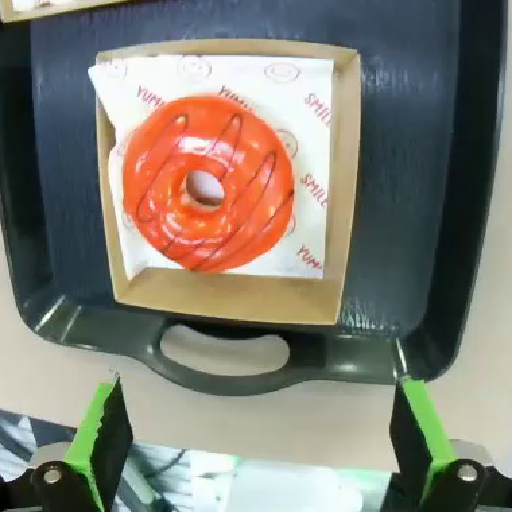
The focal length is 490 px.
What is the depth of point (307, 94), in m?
0.238
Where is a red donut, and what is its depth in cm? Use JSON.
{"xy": [209, 134], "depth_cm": 23.1}
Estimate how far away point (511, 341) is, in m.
0.294
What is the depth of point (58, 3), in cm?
23.8
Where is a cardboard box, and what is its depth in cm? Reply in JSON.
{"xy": [290, 301], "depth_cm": 28.5}
